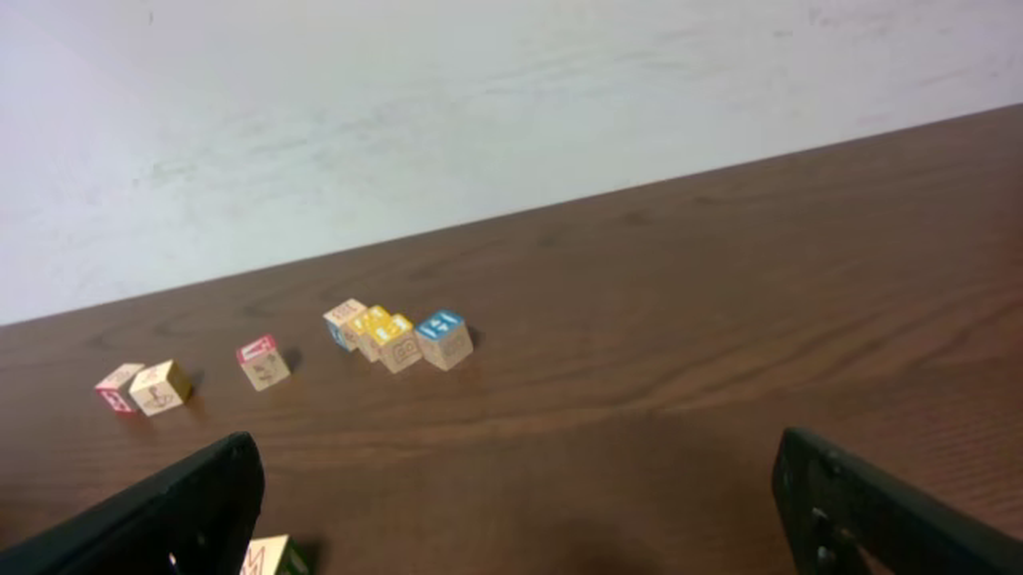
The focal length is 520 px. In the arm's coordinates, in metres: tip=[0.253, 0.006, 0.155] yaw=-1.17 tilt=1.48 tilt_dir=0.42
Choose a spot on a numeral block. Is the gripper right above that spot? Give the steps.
Numeral block: at (441, 333)
Where the gripper would land: below the image
Offset right in the image ≈ -0.082 m
Offset up in the image ≈ 0.248 m
Image right, in the arm's axes = (cos(yaw), sin(yaw)) = (cos(-1.17), sin(-1.17)) = (0.390, -0.921)
Image up, in the arm's axes = (-sin(yaw), cos(yaw)) = (0.921, 0.390)
Move = offset right × image right + offset up × image up = -0.082 × (0.390, -0.921) + 0.248 × (0.921, 0.390) = (0.196, 0.172) m
Target = tip + move = (0.253, 0.006) + (0.196, 0.172) = (0.449, 0.178) m
Distance to move = √(0.196² + 0.172²) = 0.261 m
Lined up (within 0.02 m)? 0.261 ≥ 0.02, so no
